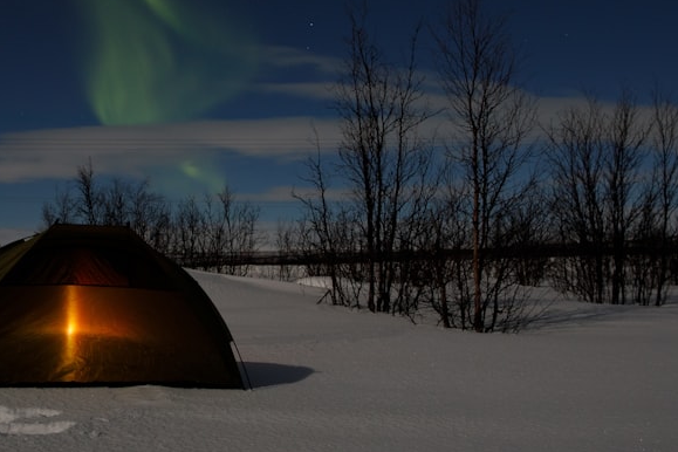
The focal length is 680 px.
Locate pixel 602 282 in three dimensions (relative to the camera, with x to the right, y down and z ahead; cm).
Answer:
(671, 145, 1911)

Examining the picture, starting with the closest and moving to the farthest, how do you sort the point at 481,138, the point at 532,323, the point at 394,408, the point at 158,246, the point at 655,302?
the point at 394,408
the point at 481,138
the point at 532,323
the point at 655,302
the point at 158,246

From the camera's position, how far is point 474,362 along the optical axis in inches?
310

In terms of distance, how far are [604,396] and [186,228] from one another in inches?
1271

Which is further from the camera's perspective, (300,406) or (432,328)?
(432,328)

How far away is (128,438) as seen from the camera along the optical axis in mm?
4226

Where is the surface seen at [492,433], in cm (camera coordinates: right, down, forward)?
(99, 137, 481)

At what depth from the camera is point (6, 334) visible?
541 cm

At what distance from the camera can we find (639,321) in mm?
13178

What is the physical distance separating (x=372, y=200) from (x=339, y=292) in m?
2.20

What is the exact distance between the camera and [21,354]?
214 inches

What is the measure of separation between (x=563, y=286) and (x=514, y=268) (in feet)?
29.6

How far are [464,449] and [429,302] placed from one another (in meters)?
9.20

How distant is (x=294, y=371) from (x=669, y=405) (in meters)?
3.17

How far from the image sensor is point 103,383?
558 centimetres

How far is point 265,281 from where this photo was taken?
18545 millimetres

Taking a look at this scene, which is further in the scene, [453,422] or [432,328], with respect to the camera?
[432,328]

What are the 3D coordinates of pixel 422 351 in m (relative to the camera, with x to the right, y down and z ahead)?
(0.94, 1.48, 8.39)

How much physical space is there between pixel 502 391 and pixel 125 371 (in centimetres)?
329

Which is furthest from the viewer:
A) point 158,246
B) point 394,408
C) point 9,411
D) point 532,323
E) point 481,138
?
point 158,246

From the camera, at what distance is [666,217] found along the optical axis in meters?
18.5

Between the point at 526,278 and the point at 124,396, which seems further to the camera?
the point at 526,278

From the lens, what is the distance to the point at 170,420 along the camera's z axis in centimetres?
467
